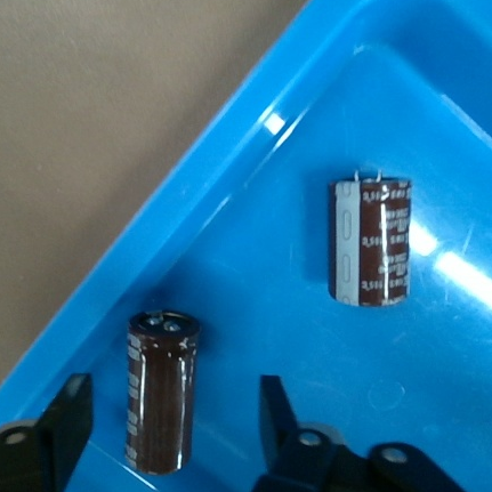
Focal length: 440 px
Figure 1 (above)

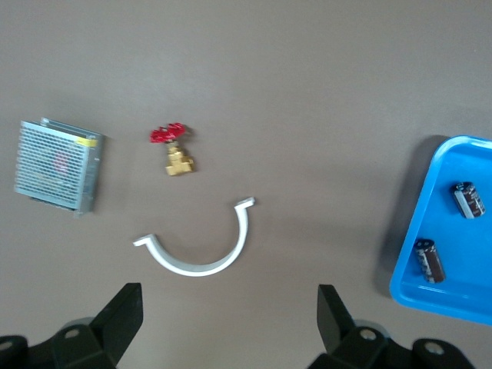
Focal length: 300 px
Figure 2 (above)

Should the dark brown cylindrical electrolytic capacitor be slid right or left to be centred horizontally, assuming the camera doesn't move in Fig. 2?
Left.

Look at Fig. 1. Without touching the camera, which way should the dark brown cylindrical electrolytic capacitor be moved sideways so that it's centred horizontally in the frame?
Right.

